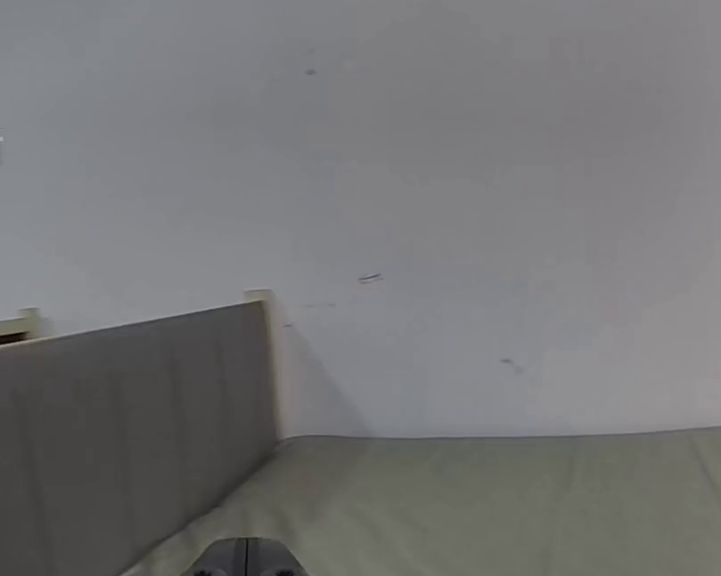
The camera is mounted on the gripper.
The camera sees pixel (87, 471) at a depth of 56 cm.
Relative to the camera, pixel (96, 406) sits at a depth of 59 cm.
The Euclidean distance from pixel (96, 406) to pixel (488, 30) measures 117 cm.
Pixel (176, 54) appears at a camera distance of 131 cm.
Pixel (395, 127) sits 119 cm from the camera.
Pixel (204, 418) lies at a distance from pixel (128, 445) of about 22 cm.
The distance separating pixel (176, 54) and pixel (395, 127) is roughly 68 cm.
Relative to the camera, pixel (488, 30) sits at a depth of 113 cm.
